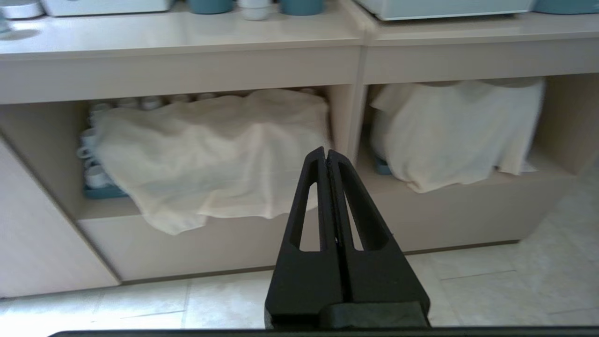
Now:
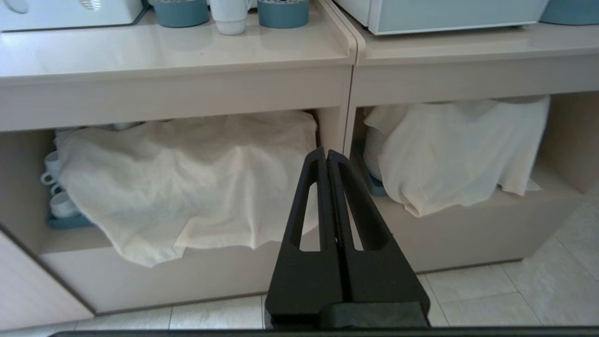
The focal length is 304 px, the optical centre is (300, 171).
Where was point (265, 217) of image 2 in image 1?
[280, 190]
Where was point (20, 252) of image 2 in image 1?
[62, 216]
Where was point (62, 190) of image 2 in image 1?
[96, 164]
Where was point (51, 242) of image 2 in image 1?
[87, 210]
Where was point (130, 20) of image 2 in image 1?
[165, 8]
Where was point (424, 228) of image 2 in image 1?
[426, 205]
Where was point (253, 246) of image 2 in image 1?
[269, 217]
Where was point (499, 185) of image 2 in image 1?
[496, 166]
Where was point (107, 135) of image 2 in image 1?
[138, 114]
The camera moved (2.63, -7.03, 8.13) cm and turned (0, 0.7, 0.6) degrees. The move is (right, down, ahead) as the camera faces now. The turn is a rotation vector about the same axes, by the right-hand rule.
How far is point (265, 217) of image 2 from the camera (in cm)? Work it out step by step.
Same point in image 1: (280, 190)
Lens distortion: small
With the camera's turn undone = (280, 190) rotated by (0, -0.7, -0.6) degrees = (276, 190)
Disparity in y = 190 - 217 = -27 px
Pixels from centre = 190 - 171 = 19 px
Depth = (focal length · move down - pixels from centre · move ahead) / disparity = (304 · (-7.03) - 19 · 8.13) / (-27) = (-2137.12 - 154.47) / (-27) = -2291.59 / (-27) = 84.9 cm
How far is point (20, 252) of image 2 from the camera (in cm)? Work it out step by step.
Same point in image 1: (62, 216)
Lens distortion: small
With the camera's turn undone = (62, 216) rotated by (0, -0.7, -0.6) degrees = (56, 219)
Disparity in x = 56 - 20 = 36 px
Pixels from centre = 56 - 300 = -244 px
Depth = (focal length · move right - pixels from centre · move ahead) / disparity = (304 · 2.63 - (-244) · 8.13) / 36 = (799.52 - (-1983.72)) / 36 = 2783.24 / 36 = 77.3 cm
